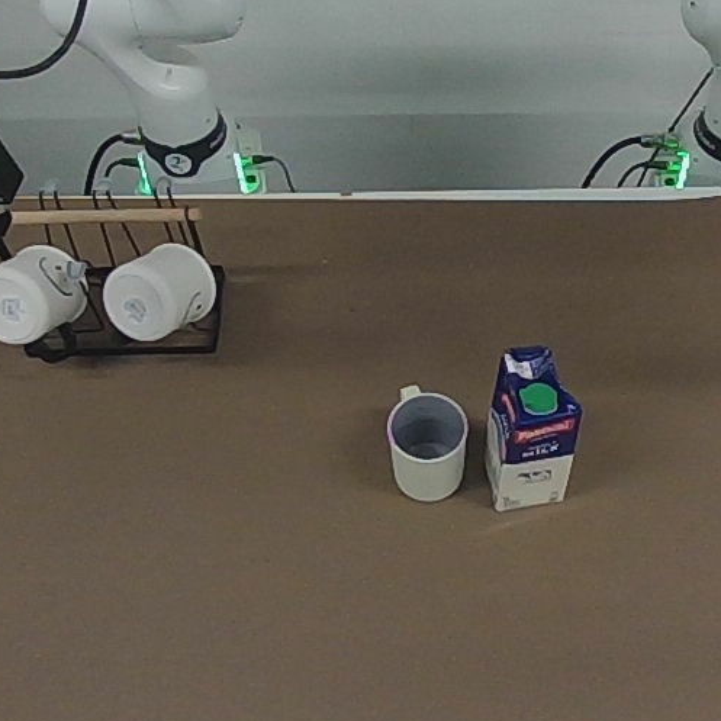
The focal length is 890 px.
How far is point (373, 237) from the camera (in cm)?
120.5
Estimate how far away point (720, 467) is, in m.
1.005
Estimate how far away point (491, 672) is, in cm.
86.6
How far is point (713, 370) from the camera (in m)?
1.083
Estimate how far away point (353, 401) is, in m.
1.048
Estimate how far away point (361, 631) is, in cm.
88.6
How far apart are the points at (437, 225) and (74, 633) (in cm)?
66.6
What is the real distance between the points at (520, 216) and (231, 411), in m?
0.477
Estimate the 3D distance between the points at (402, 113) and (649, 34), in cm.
52.7
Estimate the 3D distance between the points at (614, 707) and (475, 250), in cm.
61.0
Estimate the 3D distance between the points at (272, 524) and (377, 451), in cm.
14.0
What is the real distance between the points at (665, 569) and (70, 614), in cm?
60.7
